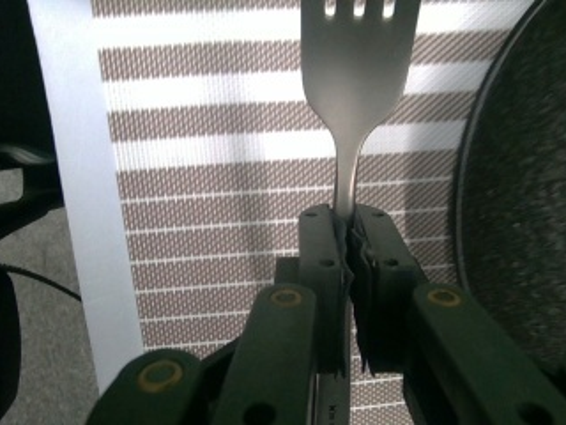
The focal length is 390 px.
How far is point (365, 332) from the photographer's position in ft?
0.253

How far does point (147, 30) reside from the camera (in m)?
0.145

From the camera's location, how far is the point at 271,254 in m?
0.162

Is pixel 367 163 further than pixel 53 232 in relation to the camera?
No

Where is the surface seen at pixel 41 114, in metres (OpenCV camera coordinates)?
(-0.159, -0.065, 0.263)

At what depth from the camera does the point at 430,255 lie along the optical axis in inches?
6.39

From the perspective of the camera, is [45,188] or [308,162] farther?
[45,188]

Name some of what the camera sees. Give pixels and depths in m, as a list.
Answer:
- silver metal fork (356,80): 0.096 m

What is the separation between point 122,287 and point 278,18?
12.5cm

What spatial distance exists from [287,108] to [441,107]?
62 millimetres

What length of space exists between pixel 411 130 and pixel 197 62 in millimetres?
87

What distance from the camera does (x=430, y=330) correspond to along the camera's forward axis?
0.199 ft

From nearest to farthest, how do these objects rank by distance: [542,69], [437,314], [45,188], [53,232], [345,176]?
[437,314]
[345,176]
[542,69]
[45,188]
[53,232]

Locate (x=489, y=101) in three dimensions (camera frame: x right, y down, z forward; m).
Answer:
(0.072, -0.039, 0.129)

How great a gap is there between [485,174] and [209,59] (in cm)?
11.2

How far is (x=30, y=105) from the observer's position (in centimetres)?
25.8

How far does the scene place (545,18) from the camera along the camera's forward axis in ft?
0.408

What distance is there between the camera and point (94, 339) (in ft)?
0.557
